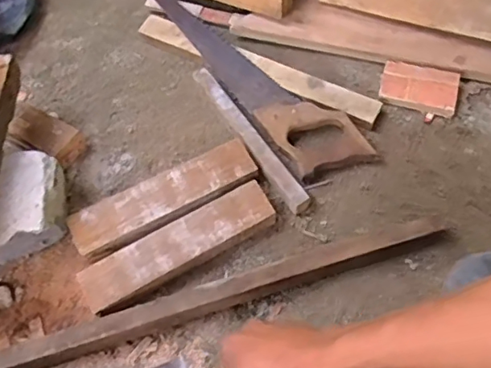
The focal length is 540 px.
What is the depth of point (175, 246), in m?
0.60
